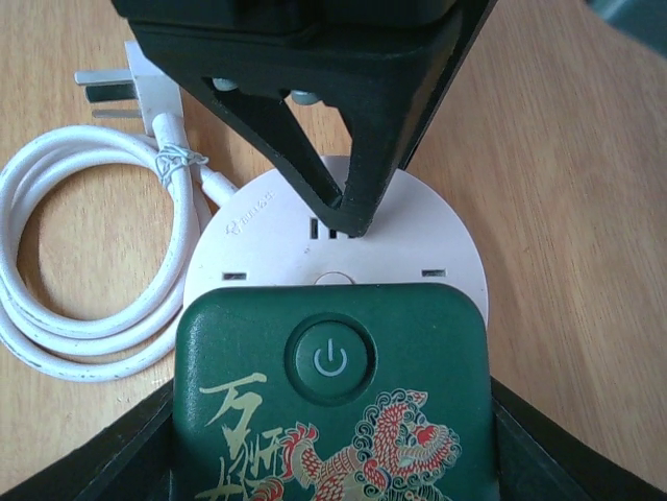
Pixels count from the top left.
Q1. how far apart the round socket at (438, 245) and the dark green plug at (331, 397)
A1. about 3.1 inches

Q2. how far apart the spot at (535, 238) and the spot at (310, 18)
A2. about 5.3 inches

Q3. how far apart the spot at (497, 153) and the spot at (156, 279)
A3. about 5.8 inches

